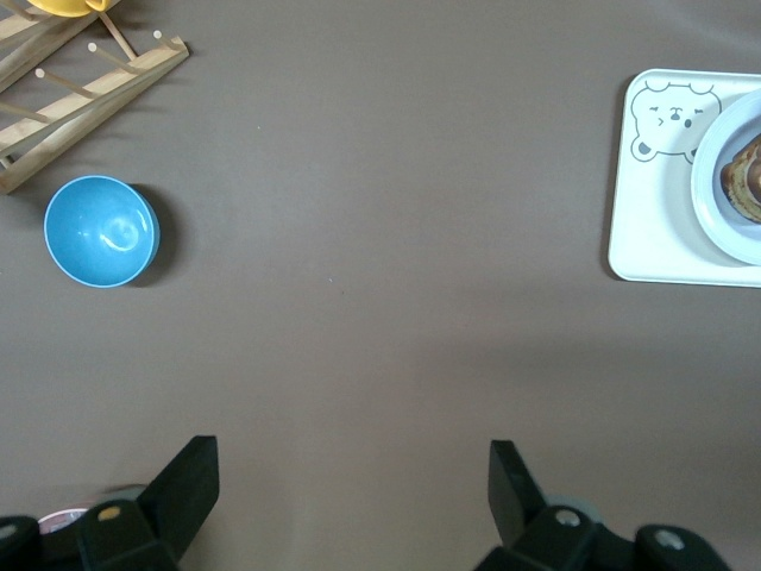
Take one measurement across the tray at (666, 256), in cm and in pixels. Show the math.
Real size: about 26.7 cm
Edge pixels: (683, 282), (694, 72)
Apparent size = sqrt((694 - 683)^2 + (282 - 72)^2) = 210 px
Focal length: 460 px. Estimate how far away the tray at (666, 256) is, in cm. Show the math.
Depth = focal length * real size / apparent size = 460 * 26.7 / 210 = 58.5 cm
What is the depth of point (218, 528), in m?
0.653
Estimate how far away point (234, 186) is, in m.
0.599
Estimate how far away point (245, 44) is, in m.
0.579
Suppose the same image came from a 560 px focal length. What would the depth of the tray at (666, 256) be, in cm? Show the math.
Depth = focal length * real size / apparent size = 560 * 26.7 / 210 = 71.2 cm
